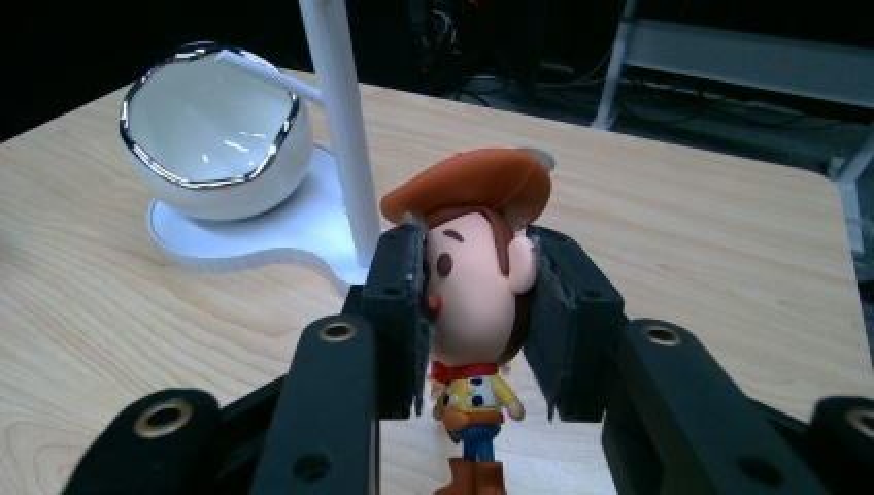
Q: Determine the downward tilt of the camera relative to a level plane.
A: approximately 44 deg
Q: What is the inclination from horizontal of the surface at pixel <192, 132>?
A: approximately 77 deg
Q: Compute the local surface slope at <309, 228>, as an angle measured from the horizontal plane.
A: approximately 1 deg
